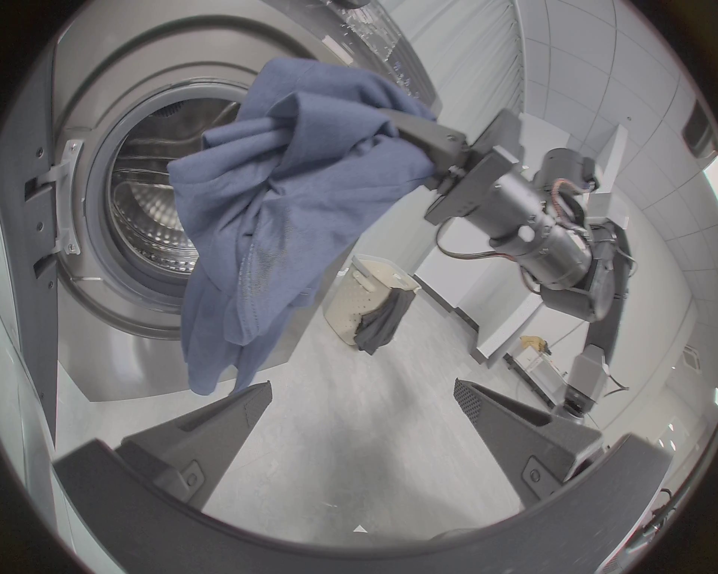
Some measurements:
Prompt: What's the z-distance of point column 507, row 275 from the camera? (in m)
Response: 2.040 m from the camera.

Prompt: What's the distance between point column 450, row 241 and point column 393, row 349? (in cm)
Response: That's roughly 179.7 cm.

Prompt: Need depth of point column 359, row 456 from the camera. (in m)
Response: About 0.462 m.

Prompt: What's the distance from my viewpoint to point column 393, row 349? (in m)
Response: It's about 1.038 m away.

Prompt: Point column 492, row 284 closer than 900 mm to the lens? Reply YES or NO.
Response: NO

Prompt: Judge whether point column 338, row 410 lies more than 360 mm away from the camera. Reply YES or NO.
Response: YES

